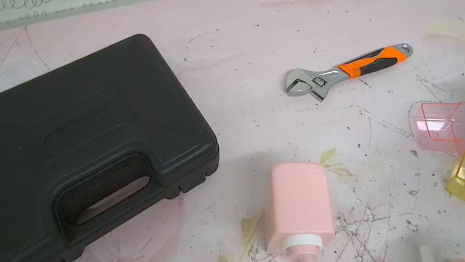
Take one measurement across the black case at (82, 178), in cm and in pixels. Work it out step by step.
Actual span ~ 18.4 cm
Edges: (39, 77), (106, 233)
Span in the image = sqrt((106 - 39)**2 + (233 - 77)**2) = 170 px
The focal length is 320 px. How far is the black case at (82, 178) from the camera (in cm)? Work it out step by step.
Distance from the camera = focal length * actual span / span in the image = 320 * 18.4 / 170 = 34.6 cm
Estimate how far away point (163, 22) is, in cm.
50.8
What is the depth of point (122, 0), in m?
0.553
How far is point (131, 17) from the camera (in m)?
0.512
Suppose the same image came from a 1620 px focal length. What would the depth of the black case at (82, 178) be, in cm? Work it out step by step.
Distance from the camera = focal length * actual span / span in the image = 1620 * 18.4 / 170 = 175.3 cm
